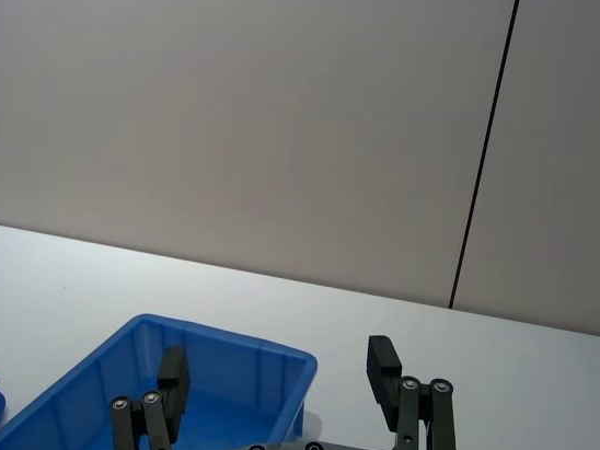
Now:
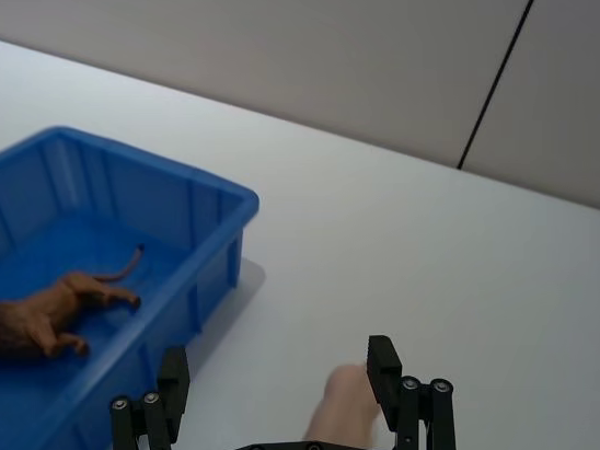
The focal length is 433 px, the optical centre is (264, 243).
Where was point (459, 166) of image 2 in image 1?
[450, 306]
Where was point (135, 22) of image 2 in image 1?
[168, 214]
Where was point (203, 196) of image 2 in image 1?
[269, 361]
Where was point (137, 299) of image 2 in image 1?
out of view
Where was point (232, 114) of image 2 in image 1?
[256, 280]
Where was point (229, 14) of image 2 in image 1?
[248, 205]
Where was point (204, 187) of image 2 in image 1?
[271, 354]
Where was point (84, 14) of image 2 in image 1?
[124, 210]
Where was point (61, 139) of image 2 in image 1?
[145, 325]
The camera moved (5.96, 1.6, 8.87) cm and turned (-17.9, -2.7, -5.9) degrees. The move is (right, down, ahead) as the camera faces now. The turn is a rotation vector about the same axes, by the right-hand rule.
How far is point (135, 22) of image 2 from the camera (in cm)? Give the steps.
Match in image 1: (168, 214)
Lens distortion: small
Without the rotation = (168, 214) rotated by (17.9, 2.7, 5.9) degrees = (194, 62)
Parallax in x = 194 - 135 = 59 px
Pixels from centre = 194 - 264 = -70 px
Depth = (focal length * move right - pixels from centre * move ahead) / parallax = (433 * 5.96 - (-70) * 8.87) / 59 = (2580.68 - (-620.9)) / 59 = 3201.58 / 59 = 54.3 cm
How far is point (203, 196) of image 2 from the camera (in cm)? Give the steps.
Match in image 1: (269, 361)
Lens distortion: small
Without the rotation = (269, 361) rotated by (17.9, 2.7, 5.9) degrees = (284, 224)
Parallax in x = 284 - 203 = 81 px
Pixels from centre = 284 - 264 = 20 px
Depth = (focal length * move right - pixels from centre * move ahead) / parallax = (433 * 5.96 - 20 * 8.87) / 81 = (2580.68 - 177.4) / 81 = 2403.28 / 81 = 29.7 cm
